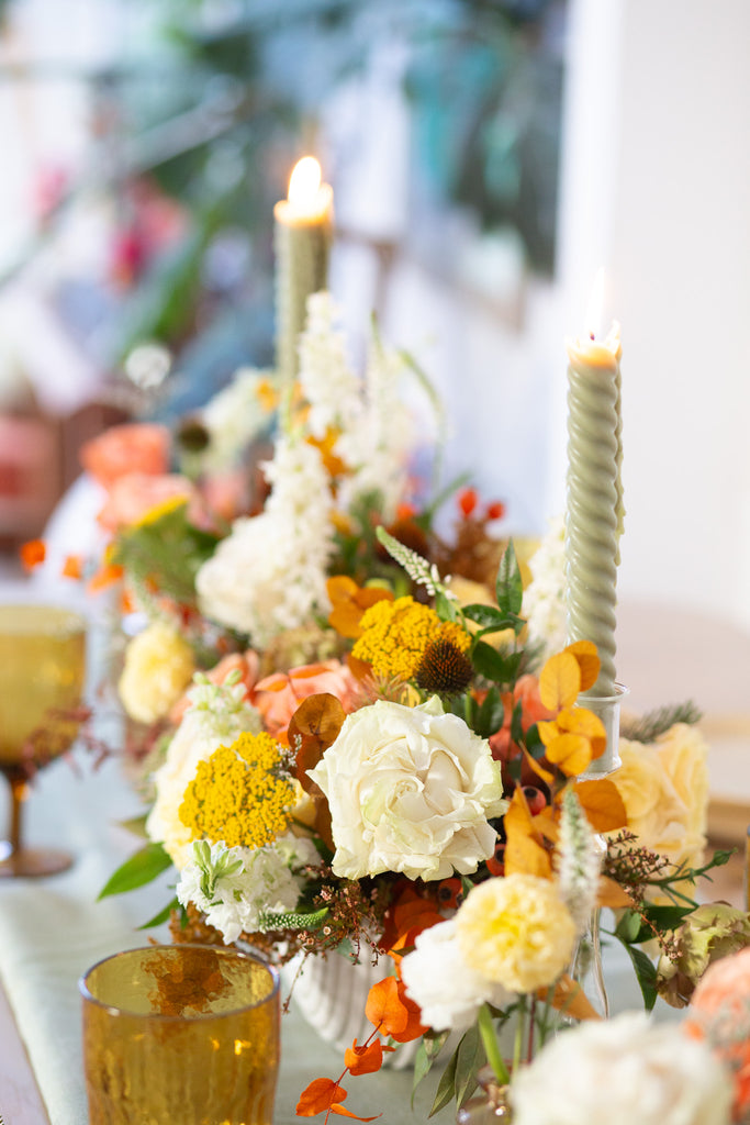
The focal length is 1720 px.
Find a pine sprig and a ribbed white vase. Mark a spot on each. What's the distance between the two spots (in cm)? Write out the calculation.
Pine sprig: pixel (659, 721), depth ≈ 94.1 cm
Ribbed white vase: pixel (339, 1001), depth ≈ 90.0 cm
Gap across the image ≈ 22.5 cm
Depth gap = 94.1 - 90.0 = 4.1 cm
Total distance = √(gap across the image² + depth gap²) = √(22.5² + 4.1²) = 22.9 cm
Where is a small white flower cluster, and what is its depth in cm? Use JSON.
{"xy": [358, 408], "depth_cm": 107.1}
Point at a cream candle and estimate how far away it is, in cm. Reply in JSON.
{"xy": [593, 497], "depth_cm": 72.9}
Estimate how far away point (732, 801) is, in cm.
109.8
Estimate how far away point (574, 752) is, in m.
0.701
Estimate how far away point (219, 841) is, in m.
0.763
